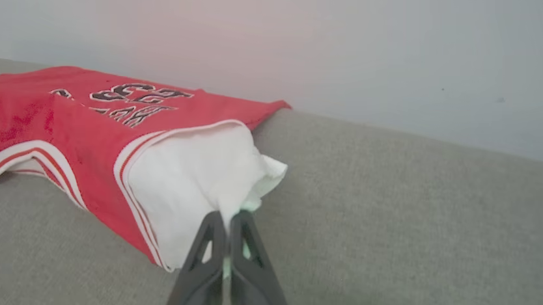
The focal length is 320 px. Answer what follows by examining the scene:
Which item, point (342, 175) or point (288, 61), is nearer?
point (342, 175)

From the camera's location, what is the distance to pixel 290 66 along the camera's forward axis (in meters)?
0.443

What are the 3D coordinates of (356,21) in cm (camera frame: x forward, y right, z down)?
(38.2, 9.3, -14.6)

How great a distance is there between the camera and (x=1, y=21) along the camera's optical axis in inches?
19.52

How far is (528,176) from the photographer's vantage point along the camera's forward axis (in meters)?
0.293

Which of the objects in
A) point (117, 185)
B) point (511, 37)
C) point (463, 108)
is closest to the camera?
point (117, 185)

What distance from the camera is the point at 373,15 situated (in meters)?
0.373

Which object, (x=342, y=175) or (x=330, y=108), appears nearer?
(x=342, y=175)

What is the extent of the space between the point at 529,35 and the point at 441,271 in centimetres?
27.3

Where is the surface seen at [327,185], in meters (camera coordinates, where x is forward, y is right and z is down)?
(0.270, 0.044, 0.027)

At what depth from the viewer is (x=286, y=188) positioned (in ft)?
0.863

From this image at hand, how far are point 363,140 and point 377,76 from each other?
14.8 centimetres

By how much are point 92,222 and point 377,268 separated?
212 mm

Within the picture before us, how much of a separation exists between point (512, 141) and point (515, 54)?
0.129 metres

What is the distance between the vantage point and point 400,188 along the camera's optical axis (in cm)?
27.2

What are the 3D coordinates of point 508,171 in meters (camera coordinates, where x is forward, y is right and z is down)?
(0.296, 0.196, 0.016)

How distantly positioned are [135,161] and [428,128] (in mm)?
415

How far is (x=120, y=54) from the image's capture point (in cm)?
49.1

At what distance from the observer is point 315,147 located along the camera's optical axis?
300mm

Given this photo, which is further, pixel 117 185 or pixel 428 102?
pixel 428 102

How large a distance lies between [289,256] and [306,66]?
0.282 m

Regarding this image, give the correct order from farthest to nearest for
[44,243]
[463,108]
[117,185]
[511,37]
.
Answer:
[463,108]
[511,37]
[44,243]
[117,185]

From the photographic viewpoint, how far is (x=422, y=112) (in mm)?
450
